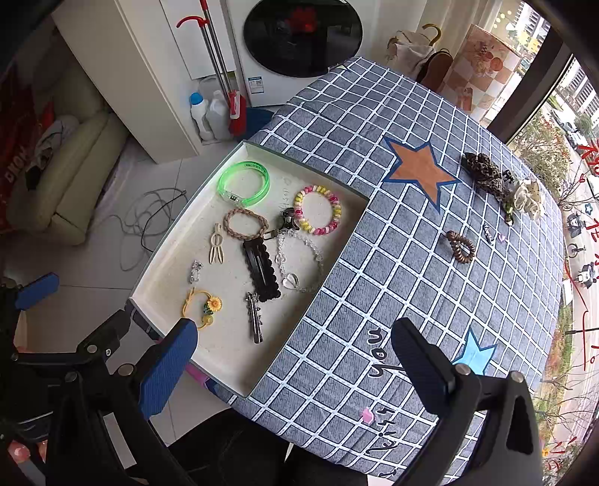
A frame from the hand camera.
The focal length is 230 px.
Question: how far is the black hair clip seen at <261, 269> from the point at <206, 325> in real life
I need it in cm.
Answer: 10.5

Question: Give a pixel on a silver clip, and its distance along the optical axis in cm.
Answer: <254, 316>, 27.1 centimeters

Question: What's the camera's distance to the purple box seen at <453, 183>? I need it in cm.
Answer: No purple box in this image

Question: What is the Euclidean distance between the blue checked cloth seen at <393, 280> and the point at <201, 224>? I need it in cm.
Answer: 28.1

